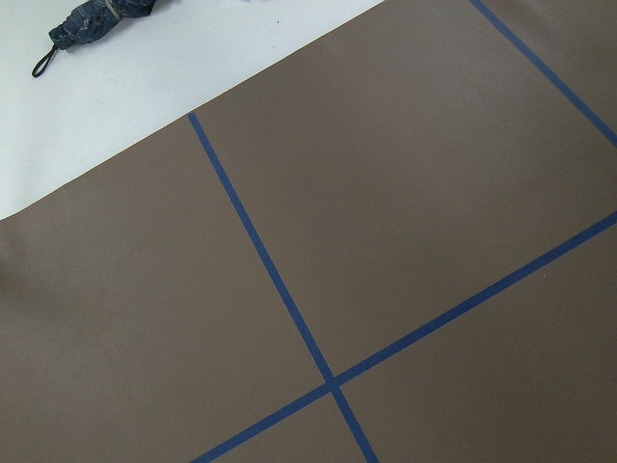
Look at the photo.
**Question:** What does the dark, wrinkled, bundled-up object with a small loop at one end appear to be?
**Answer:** It appears to be a folded umbrella.

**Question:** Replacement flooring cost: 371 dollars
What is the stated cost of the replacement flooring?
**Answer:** The replacement flooring costs 371 dollars.

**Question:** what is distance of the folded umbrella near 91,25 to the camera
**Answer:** 80.7 cm

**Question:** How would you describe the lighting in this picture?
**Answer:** Fairly dim and soft

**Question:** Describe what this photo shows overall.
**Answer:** A flat brown surface marked with crossing blue lines fills most of the view, with a white area beyond its edge at the upper left. A dark, bundled object with a loop at its end, which looks like a folded umbrella, lies on the white area and is partly cut off by the top of the photo.

